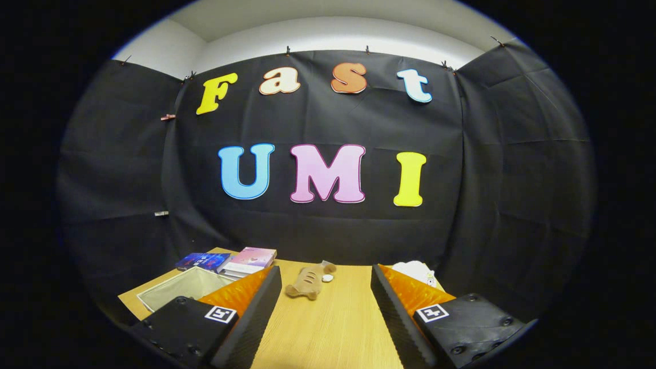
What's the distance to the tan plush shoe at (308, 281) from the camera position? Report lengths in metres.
About 0.572 m
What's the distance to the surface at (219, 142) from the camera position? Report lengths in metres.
About 0.908 m
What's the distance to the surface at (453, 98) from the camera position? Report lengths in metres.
About 0.856 m
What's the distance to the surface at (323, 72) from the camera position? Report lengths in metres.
About 0.874 m
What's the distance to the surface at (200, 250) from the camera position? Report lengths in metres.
About 0.938 m
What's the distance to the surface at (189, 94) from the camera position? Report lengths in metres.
About 0.910 m
